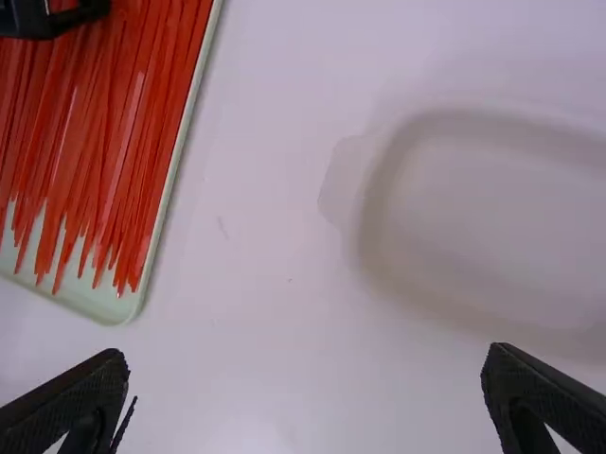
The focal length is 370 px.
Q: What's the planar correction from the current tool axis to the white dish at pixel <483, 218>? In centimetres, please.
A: 12.4 cm to the right, 3.2 cm down
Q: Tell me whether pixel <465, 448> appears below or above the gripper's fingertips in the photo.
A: below
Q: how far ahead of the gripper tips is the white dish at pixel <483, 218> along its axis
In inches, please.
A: 6.6 in
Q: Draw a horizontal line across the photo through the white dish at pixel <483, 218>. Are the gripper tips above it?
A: no
